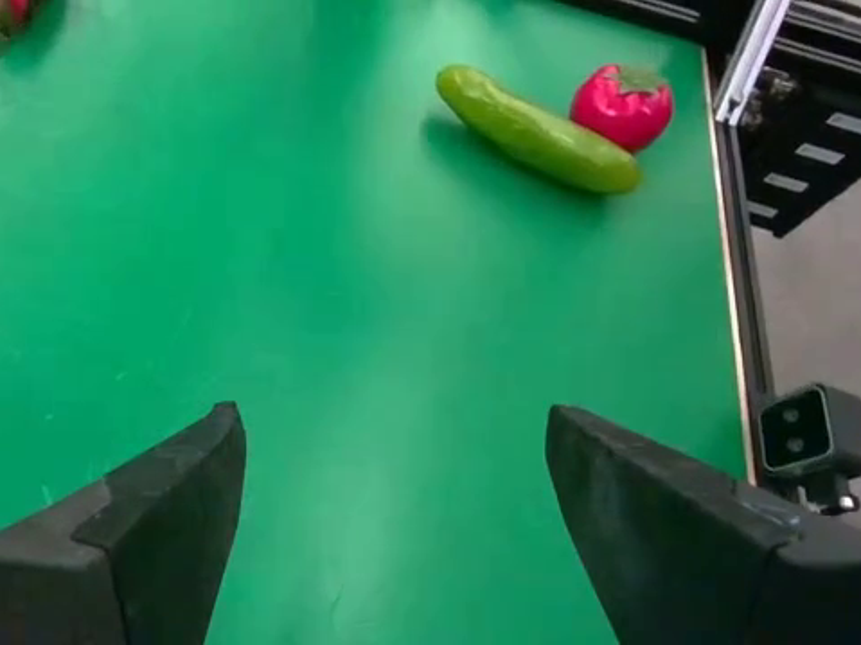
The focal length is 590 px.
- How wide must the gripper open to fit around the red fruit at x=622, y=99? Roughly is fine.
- about 6 cm
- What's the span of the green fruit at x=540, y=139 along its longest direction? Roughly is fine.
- about 16 cm
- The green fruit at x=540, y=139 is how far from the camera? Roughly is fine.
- about 40 cm
